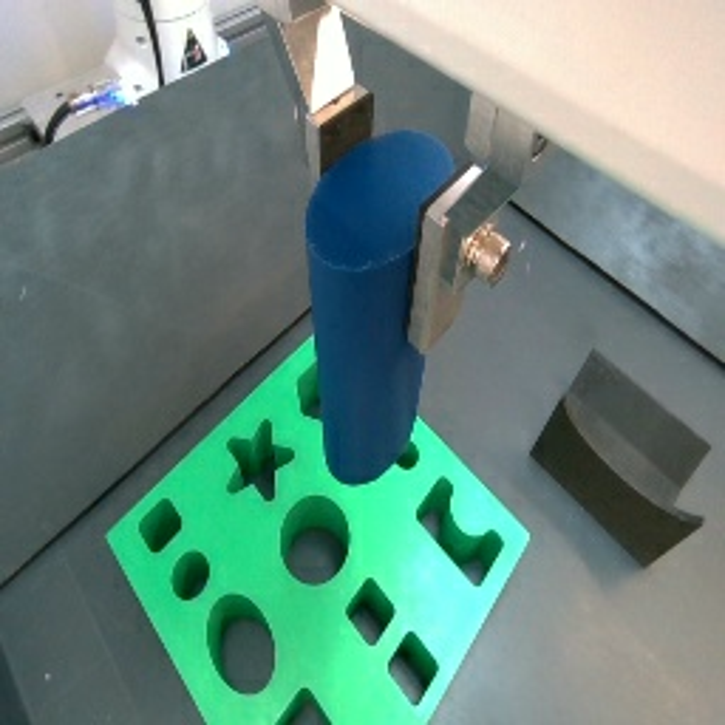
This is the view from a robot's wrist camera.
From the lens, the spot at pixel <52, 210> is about 34.0 centimetres away.
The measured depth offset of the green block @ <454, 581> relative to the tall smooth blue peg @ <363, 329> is 19.5 centimetres.
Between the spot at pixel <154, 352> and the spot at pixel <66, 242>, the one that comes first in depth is the spot at pixel <66, 242>.
